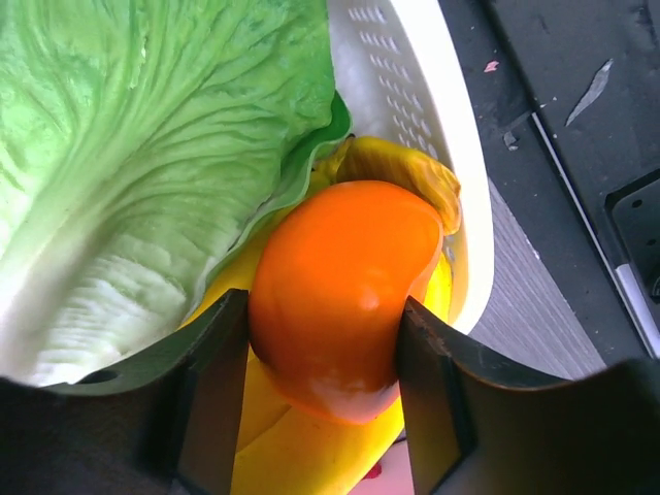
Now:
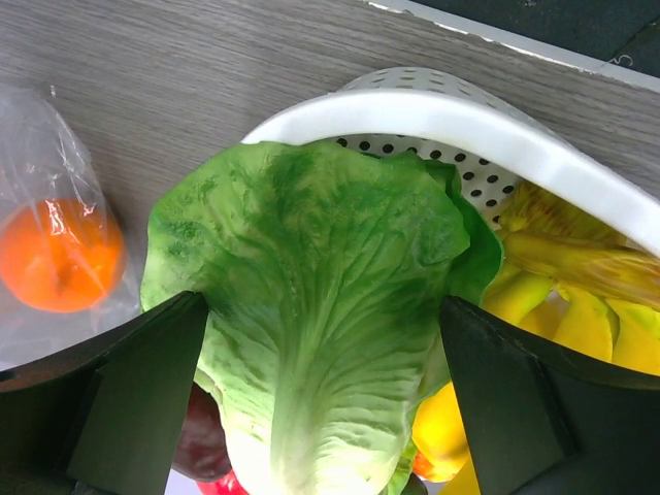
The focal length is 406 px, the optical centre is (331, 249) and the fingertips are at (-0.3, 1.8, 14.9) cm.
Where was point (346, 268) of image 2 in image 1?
[221, 61]
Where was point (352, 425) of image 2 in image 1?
[137, 269]
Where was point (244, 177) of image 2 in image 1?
out of view
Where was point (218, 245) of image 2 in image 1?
out of view
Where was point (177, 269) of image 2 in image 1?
out of view
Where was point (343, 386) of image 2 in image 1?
[153, 207]
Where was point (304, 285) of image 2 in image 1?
[161, 54]
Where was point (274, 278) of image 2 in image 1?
[122, 24]
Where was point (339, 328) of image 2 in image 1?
[182, 129]
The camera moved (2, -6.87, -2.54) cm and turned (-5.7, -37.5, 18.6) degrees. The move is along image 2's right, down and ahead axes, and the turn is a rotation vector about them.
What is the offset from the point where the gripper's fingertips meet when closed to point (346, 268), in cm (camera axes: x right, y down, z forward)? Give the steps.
Match in image 1: (221, 61)
Lens distortion: small
Corrected for the turn = (221, 61) rotated by (5.7, 37.5, -18.6) degrees = (427, 13)
Shift in y = 13 - 268 = -255 px
Pixels from centre = 13 - 249 = -236 px
Depth = (focal length * move down - pixels from centre * move ahead) / shift = (406 * (-6.87) - (-236) * (-2.54)) / (-255) = (-2789.22 - 599.44) / (-255) = -3388.66 / (-255) = 13.3 cm
Right of the camera = (x - centre x) * depth / focal length = (346 - 331) * 13.3 / 406 = 0.5 cm
Down from the camera = (y - centre y) * depth / focal length = (268 - 249) * 13.3 / 406 = 0.6 cm
From the fingertips = (right, down, depth) - fingertips = (0.5, 0.6, 13.3) - (-0.3, 1.8, 14.9) = (0.8, -1.2, -1.6) cm
Between the fingers? no
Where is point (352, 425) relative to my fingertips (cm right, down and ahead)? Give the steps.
Match in image 1: (137, 269)
Lens distortion: small
Corrected for the turn = (137, 269) rotated by (5.7, 37.5, -18.6) degrees = (422, 242)
Shift in y = 242 - 425 = -183 px
Pixels from centre = 242 - 249 = -7 px
Depth = (focal length * move down - pixels from centre * move ahead) / shift = (406 * (-6.87) - (-7) * (-2.54)) / (-183) = (-2789.22 - 17.78) / (-183) = -2807 / (-183) = 15.3 cm
Right of the camera = (x - centre x) * depth / focal length = (352 - 331) * 15.3 / 406 = 0.8 cm
Down from the camera = (y - centre y) * depth / focal length = (425 - 249) * 15.3 / 406 = 6.6 cm
From the fingertips = (right, down, depth) - fingertips = (0.8, 6.6, 15.3) - (-0.3, 1.8, 14.9) = (1.1, 4.8, 0.4) cm
Between the fingers? no
